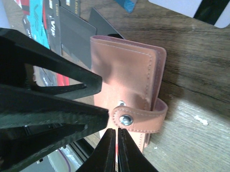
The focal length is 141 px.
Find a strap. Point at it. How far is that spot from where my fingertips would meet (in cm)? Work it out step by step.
Where the fingertips would meet: at (116, 136), depth ≈ 9.5 cm
Strap: at (145, 114), depth ≈ 10.1 cm
Ahead = object depth − fingertip depth = 10.1 − 9.5 = 0.6 cm
Right of the fingertips ≈ 2.1 cm
Down from the fingertips ≈ -1.4 cm
Distance = √(ahead² + right² + down²) = √(0.6² + 2.1² + (-1.4)²) = 2.6 cm
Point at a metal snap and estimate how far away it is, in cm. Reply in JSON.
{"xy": [125, 120], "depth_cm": 10.4}
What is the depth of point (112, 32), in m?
0.14
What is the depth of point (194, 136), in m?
0.10
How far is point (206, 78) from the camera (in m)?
0.09
